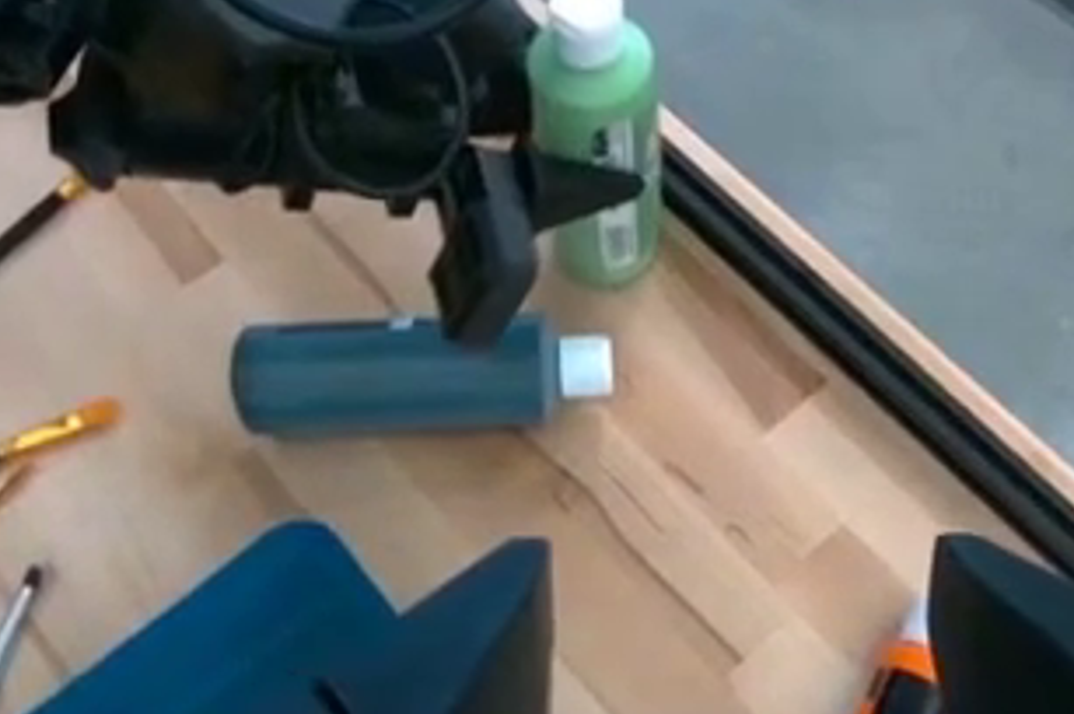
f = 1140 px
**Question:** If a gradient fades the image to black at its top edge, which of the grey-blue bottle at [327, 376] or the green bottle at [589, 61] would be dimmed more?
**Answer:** the green bottle

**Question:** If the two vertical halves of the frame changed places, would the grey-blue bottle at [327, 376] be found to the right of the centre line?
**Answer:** yes

